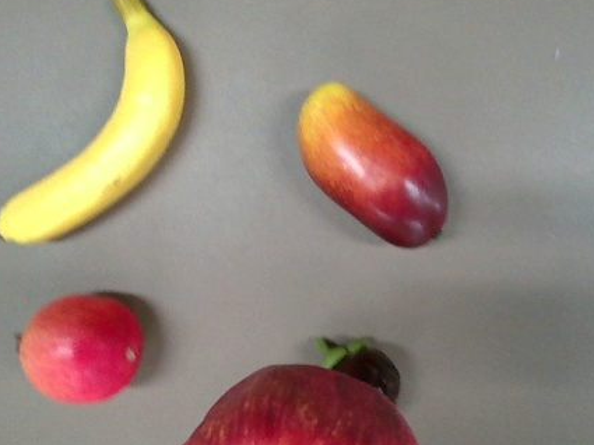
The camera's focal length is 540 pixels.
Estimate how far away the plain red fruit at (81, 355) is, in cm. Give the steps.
True size: about 7.4 cm
Edge pixels: (81, 295), (81, 403)
Apparent size = 403 - 295 = 108 px
Depth = focal length * true size / apparent size = 540 * 7.4 / 108 = 37.0 cm
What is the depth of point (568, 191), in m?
0.385
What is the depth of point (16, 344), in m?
0.425
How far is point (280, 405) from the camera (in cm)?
12.8
